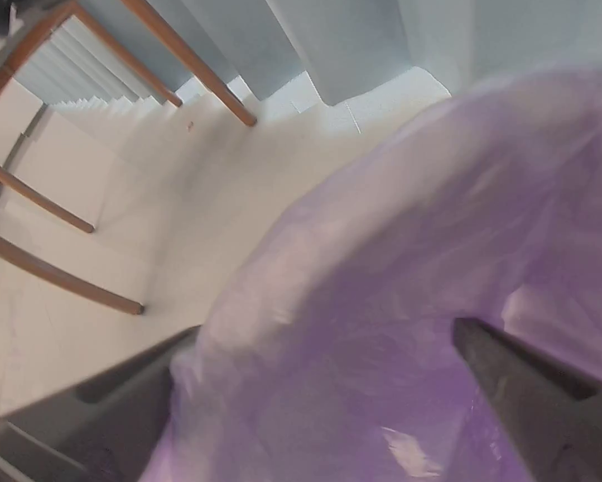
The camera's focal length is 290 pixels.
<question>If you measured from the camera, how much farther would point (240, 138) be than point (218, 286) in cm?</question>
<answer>about 9.8 cm</answer>
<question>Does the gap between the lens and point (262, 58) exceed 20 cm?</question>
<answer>yes</answer>
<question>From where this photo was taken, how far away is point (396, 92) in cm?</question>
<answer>about 41.5 cm</answer>
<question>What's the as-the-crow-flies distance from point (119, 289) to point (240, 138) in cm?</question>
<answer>about 44.0 cm</answer>
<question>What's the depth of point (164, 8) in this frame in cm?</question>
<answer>about 35.6 cm</answer>
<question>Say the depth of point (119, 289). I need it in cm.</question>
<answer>about 62.4 cm</answer>
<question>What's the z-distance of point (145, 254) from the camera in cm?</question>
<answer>about 60.6 cm</answer>
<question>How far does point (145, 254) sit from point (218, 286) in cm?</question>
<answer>about 24.6 cm</answer>
